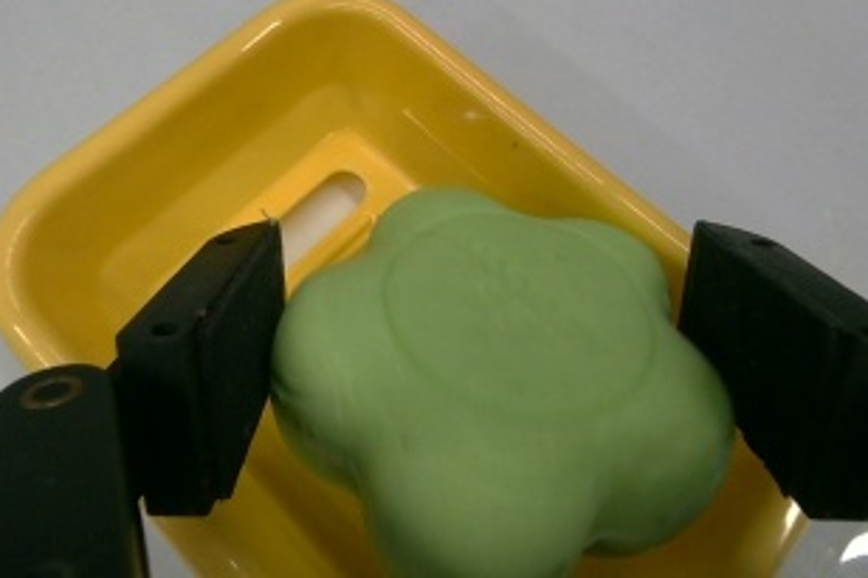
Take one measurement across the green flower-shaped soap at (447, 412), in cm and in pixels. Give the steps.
Actual size ≈ 5.2 cm
Opposite edges: (325, 475), (669, 299)
Size in pixels = sqrt((669 - 325)^2 + (475 - 299)^2) = 386 px
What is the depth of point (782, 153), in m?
0.156
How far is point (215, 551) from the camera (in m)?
0.091
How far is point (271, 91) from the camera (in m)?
0.130
